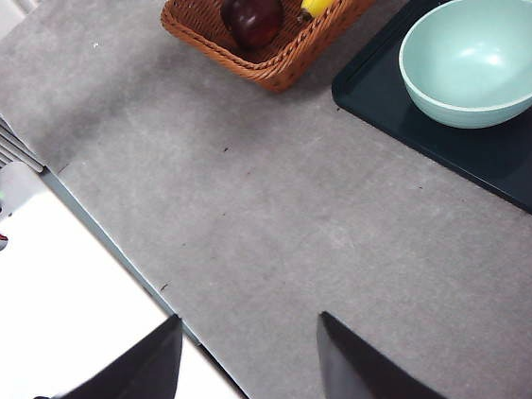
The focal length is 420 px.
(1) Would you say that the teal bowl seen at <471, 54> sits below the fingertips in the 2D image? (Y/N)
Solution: N
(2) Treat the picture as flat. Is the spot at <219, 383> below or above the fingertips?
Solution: below
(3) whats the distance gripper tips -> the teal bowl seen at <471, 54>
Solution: 38.7 centimetres
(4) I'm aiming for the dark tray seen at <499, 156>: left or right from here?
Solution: right
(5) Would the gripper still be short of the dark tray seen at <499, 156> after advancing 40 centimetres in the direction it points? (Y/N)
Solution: N
